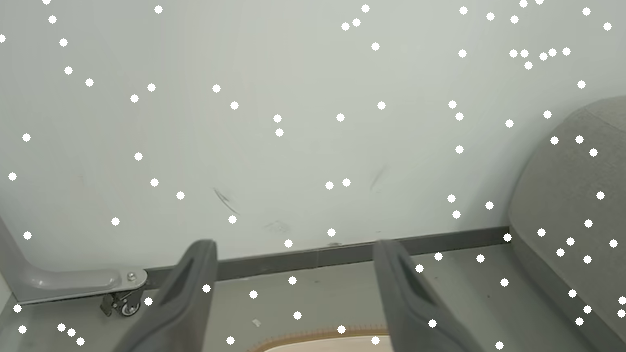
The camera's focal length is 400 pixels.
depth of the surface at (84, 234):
62.9 cm
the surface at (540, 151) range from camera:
64.3 cm
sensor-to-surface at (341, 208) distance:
71.3 cm
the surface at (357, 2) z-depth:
53.0 cm
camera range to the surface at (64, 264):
64.8 cm
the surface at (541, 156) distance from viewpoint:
63.6 cm
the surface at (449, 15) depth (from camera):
56.0 cm
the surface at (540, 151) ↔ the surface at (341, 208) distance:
33.2 cm
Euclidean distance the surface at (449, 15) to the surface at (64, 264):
71.1 cm
